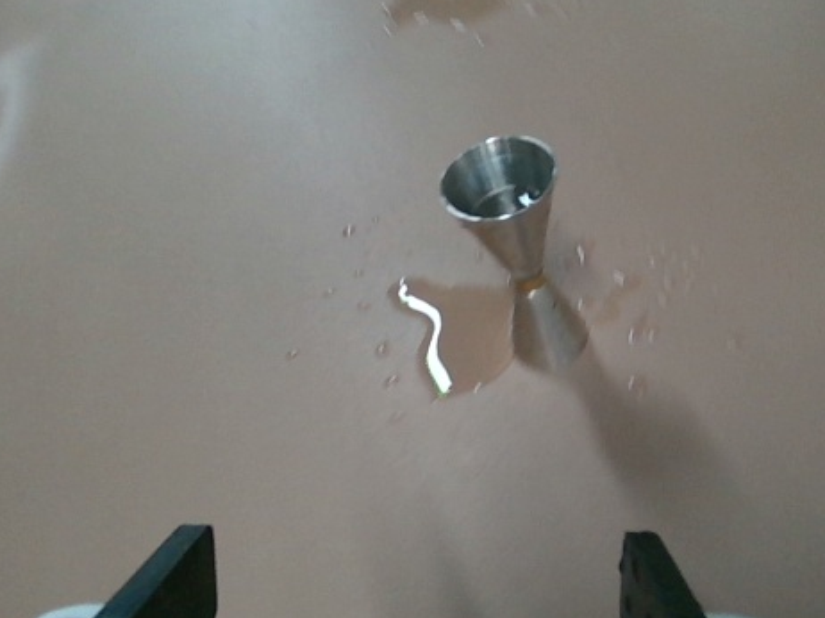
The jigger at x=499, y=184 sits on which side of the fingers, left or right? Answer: right
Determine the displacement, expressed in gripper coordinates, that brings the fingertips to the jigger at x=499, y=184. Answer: right 2.6 cm, up 10.1 cm and forward 14.5 cm
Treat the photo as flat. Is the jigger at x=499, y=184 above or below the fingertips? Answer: above
